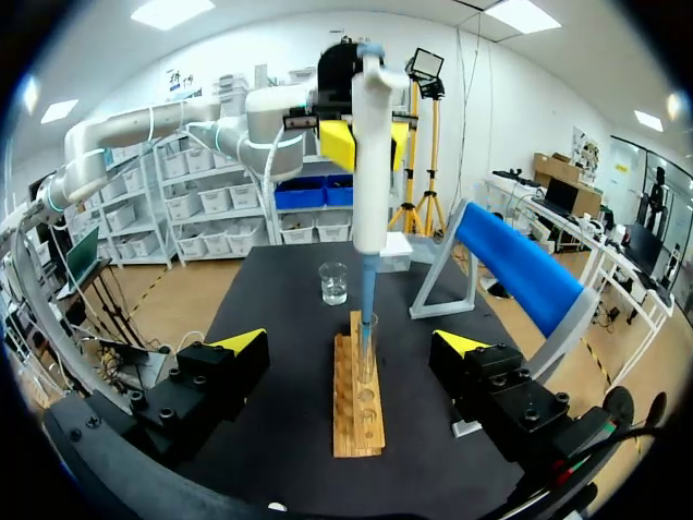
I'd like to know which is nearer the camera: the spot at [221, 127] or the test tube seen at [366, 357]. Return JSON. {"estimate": "test tube seen at [366, 357]"}
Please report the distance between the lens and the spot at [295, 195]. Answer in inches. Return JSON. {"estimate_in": 68.3}
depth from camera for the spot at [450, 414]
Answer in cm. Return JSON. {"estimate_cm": 28.8}
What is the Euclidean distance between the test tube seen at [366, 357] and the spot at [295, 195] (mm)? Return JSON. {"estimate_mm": 1661}
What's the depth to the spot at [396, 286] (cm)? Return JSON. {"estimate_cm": 59.7}
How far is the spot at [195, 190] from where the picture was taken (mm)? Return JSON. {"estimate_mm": 1882}
